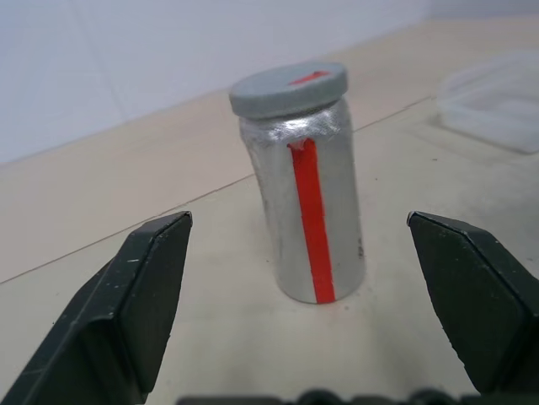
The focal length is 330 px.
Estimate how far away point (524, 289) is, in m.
0.062
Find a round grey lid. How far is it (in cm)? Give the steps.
Location: (292, 89)
Edge pixels: (231, 102), (346, 77)
Apparent span = sqrt((346 - 231)^2 + (102 - 77)^2) = 118 px
Real span: about 4.6 cm
Depth = focal length * real span / apparent span = 330 * 4.6 / 118 = 12.9 cm
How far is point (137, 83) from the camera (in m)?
0.550
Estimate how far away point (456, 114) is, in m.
0.292
